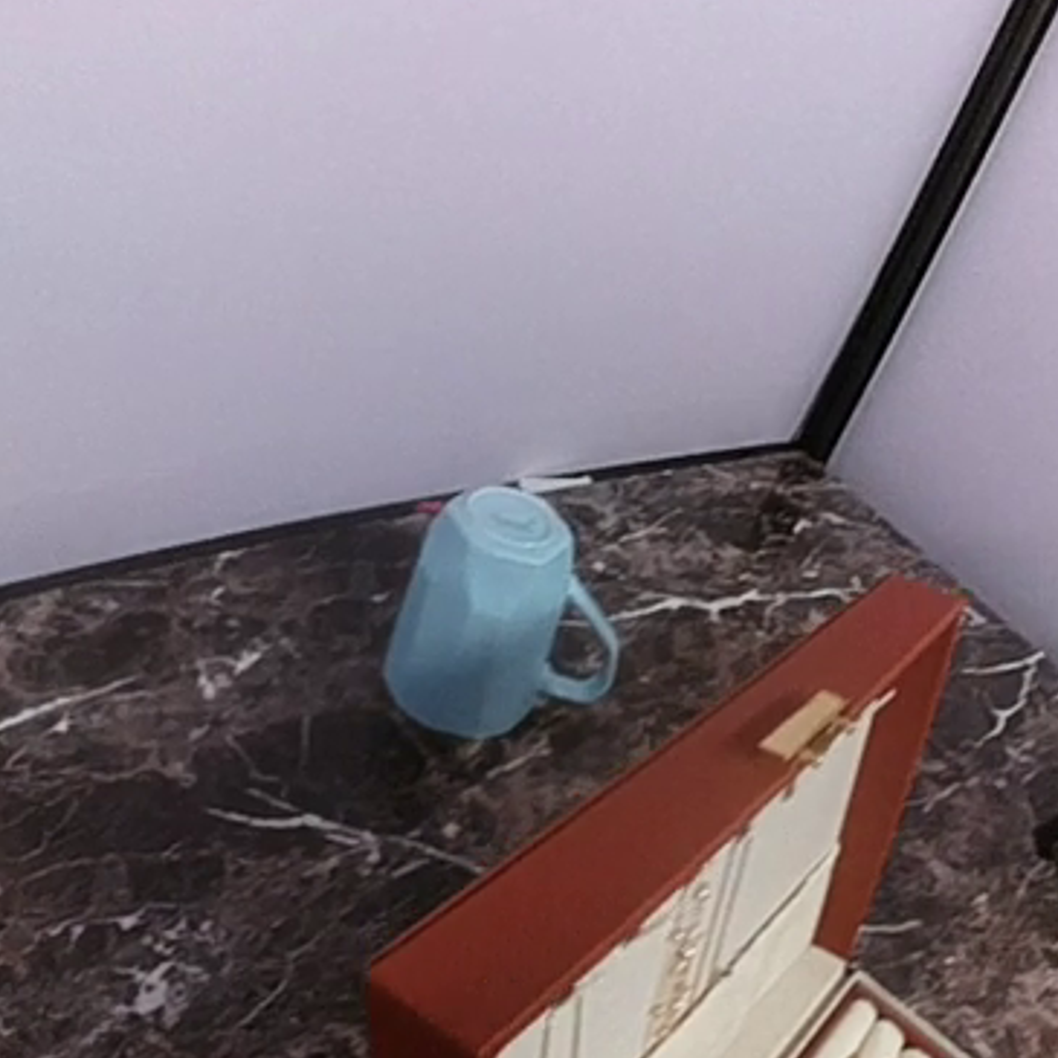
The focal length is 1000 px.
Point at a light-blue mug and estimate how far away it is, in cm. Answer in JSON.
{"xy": [494, 584], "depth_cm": 44.7}
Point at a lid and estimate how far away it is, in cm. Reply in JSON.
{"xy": [471, 992], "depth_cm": 16.1}
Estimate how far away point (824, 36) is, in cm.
60.3
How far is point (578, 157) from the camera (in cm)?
55.3
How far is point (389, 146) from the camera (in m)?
0.466
